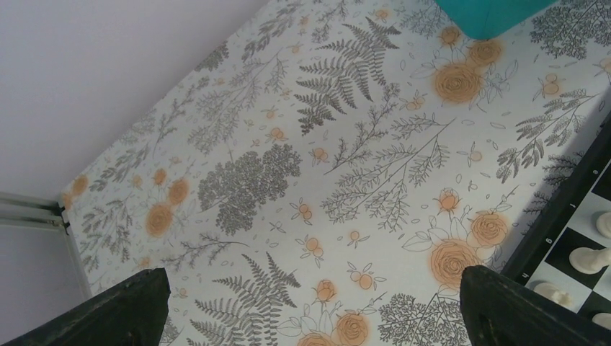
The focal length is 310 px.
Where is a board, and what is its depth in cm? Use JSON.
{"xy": [563, 231], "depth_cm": 23.1}
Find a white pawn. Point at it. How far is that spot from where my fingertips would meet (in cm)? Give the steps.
Where the fingertips would meet: pixel (312, 285), depth: about 9.5 cm
White pawn: pixel (589, 259), depth: about 21.8 cm
Ahead = object depth - fingertip depth = 21.8 - 9.5 = 12.3 cm
Right of the fingertips: about 19.7 cm
Down from the fingertips: about 2.7 cm
Distance = sqrt(ahead^2 + right^2 + down^2) = sqrt(12.3^2 + 19.7^2 + 2.7^2) = 23.4 cm
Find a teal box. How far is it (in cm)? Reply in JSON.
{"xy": [484, 18], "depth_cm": 28.3}
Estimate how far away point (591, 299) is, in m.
0.21
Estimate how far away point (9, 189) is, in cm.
42.0
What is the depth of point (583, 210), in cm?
23.0
